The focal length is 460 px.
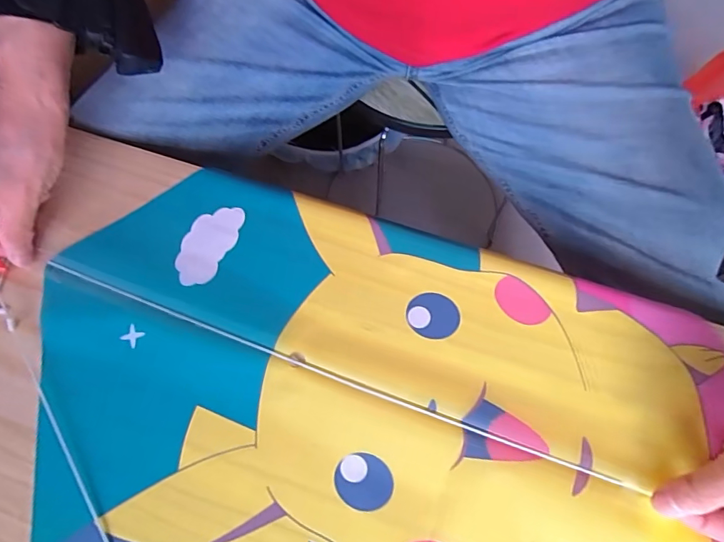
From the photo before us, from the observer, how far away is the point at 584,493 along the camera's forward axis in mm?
284

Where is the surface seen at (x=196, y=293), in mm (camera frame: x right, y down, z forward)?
(-123, 17, 345)

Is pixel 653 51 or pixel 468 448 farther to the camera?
pixel 653 51

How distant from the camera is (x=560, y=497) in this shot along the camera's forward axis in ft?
0.933

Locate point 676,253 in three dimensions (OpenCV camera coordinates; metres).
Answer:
(0.245, -0.014, 0.362)

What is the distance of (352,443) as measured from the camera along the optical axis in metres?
0.304

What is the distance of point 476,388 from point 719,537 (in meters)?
0.154

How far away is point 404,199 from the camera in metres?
0.914

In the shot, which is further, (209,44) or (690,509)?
(209,44)

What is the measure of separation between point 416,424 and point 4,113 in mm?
334

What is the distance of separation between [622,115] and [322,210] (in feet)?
0.866

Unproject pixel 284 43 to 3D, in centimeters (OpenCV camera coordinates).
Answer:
(-7.2, -21.0, 42.7)

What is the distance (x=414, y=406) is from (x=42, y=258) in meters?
0.303

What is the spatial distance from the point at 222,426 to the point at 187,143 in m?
0.268

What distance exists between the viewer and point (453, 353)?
12.71 inches

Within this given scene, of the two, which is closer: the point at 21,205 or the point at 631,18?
the point at 21,205

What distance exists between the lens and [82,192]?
38.1 cm

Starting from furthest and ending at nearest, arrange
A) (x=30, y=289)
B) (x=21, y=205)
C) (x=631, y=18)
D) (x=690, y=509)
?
(x=631, y=18)
(x=30, y=289)
(x=21, y=205)
(x=690, y=509)

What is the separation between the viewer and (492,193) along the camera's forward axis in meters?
0.947

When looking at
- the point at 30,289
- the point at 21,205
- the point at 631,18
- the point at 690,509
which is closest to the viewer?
the point at 690,509

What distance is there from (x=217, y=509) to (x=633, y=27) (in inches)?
19.16

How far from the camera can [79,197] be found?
1.246 feet

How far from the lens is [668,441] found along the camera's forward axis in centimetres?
29.4
